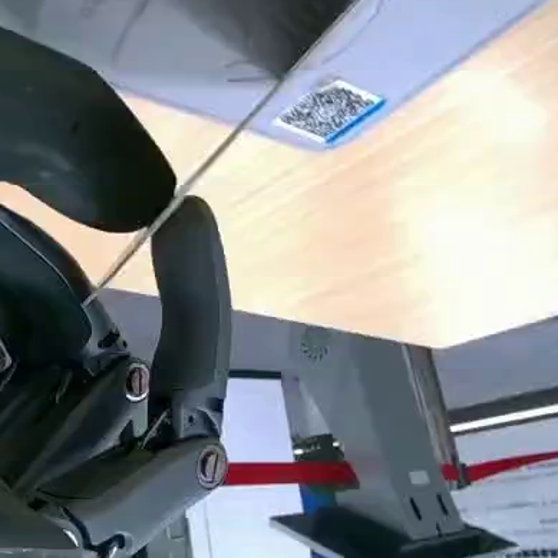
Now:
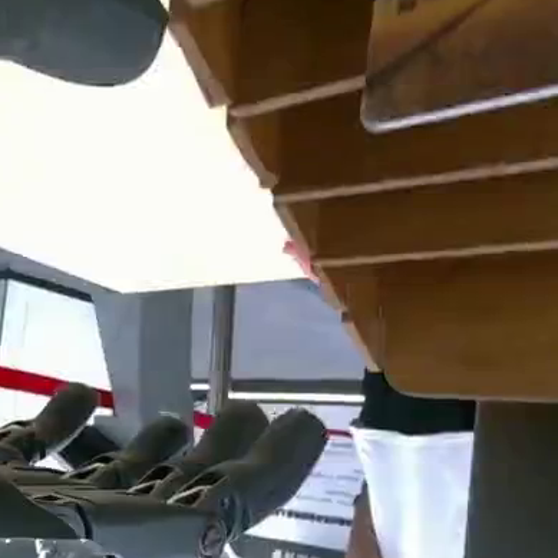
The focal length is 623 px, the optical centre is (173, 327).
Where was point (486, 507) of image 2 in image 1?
out of view
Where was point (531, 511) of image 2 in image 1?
out of view
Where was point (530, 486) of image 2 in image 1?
out of view
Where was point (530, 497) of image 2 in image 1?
out of view
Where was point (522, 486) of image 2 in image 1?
out of view
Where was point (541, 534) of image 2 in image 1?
out of view
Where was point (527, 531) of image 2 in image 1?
out of view
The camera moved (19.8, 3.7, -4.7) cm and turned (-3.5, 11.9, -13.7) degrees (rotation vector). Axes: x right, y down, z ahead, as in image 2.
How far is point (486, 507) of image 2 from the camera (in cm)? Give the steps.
Same point in image 1: out of view, so can't triangulate
Depth by eye ≈ 19.5 cm
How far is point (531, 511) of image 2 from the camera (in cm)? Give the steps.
Same point in image 1: out of view, so can't triangulate
Depth by eye ≈ 19.0 cm
